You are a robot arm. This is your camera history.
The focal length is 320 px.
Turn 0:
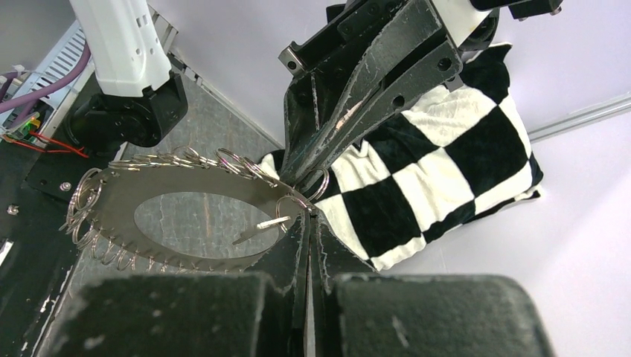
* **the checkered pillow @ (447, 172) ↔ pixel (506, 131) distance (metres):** 0.152
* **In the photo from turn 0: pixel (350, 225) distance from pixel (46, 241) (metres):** 0.513
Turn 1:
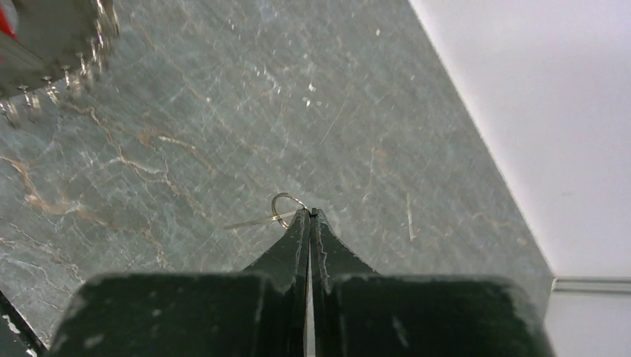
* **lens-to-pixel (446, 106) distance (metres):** 0.603
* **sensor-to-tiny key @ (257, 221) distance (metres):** 0.332
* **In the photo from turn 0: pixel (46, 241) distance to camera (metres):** 0.344
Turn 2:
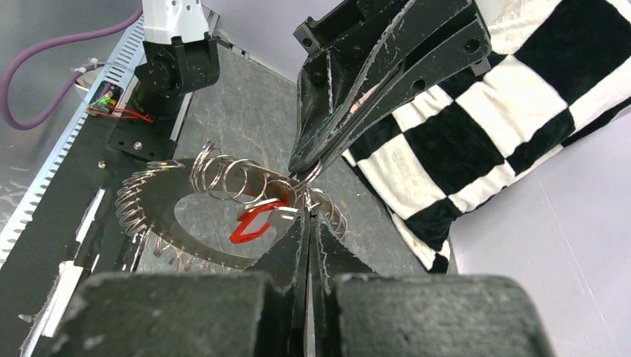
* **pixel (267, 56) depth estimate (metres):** 0.776
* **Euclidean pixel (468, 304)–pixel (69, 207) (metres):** 0.449
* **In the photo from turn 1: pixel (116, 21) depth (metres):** 0.299
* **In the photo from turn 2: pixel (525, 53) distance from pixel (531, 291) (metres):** 0.485
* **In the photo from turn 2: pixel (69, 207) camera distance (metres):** 0.368
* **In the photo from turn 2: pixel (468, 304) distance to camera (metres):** 0.032
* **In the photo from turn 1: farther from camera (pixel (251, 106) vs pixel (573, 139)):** pixel (573, 139)
